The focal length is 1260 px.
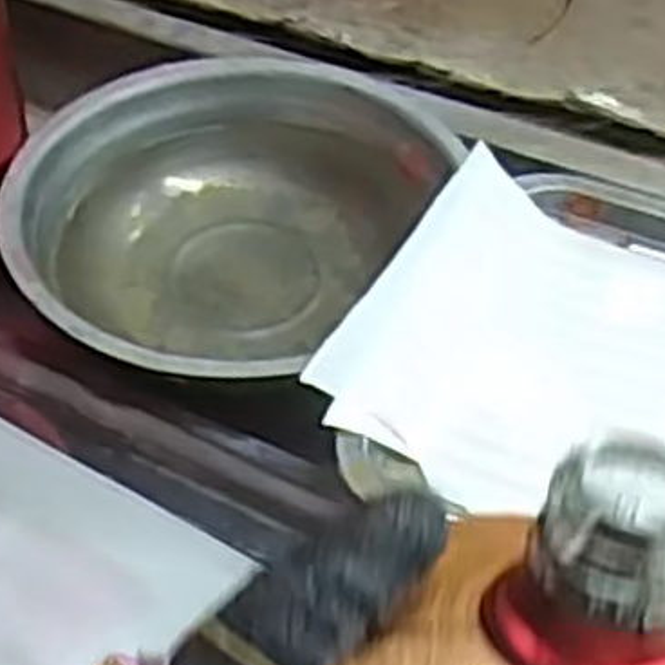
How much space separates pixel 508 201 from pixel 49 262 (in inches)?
7.90

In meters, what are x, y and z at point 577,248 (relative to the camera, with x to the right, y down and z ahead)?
(0.098, -0.033, 0.515)

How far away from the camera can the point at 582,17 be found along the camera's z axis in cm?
68.8

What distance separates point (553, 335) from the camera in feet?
1.573

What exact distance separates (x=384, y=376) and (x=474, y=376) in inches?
1.36

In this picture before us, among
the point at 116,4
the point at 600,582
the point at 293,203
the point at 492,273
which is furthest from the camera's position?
the point at 116,4

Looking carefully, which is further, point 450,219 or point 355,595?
point 450,219

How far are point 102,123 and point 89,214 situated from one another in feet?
0.153

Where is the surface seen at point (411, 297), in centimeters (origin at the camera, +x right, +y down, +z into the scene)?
(2.9, -1.3, 47.3)

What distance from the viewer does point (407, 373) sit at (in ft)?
1.483

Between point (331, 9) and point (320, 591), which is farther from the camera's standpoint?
point (331, 9)

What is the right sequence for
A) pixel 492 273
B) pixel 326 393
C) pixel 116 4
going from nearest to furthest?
pixel 326 393, pixel 492 273, pixel 116 4

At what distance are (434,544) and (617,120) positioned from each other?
452 millimetres

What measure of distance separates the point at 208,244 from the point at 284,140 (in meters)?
0.062

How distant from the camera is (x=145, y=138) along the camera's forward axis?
1.948 feet

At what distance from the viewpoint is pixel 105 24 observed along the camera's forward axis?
0.662 meters

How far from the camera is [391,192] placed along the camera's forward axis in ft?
1.947

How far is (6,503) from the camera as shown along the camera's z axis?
489 mm

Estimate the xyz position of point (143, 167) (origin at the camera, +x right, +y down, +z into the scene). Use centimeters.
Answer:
(-8.7, -7.6, 58.8)

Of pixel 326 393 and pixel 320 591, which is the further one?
pixel 326 393

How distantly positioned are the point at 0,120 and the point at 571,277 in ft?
0.847

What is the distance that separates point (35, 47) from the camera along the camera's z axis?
2.125ft

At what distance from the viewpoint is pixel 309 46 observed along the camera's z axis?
0.655 meters
